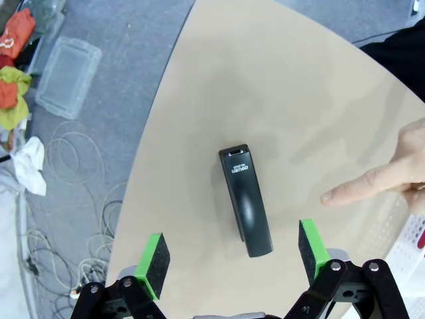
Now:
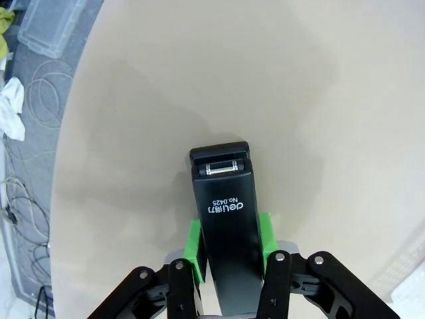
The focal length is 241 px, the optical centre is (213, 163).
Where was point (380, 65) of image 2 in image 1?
[305, 97]
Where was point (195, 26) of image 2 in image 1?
[206, 96]
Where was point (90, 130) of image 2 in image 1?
[154, 152]
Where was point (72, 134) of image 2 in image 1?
[143, 155]
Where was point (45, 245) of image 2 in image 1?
[67, 295]
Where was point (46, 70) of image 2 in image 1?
[64, 130]
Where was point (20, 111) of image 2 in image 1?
[41, 168]
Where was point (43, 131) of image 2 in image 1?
[64, 186]
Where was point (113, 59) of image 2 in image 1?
[167, 114]
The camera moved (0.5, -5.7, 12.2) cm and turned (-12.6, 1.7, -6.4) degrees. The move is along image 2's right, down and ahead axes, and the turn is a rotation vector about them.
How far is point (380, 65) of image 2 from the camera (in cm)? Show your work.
In image 1: (305, 97)
Lens distortion: too large to triangulate
Depth by eye ≈ 11.4 cm
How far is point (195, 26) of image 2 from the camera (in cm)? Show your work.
In image 1: (206, 96)
Lens distortion: too large to triangulate
Depth by eye ≈ 10.7 cm
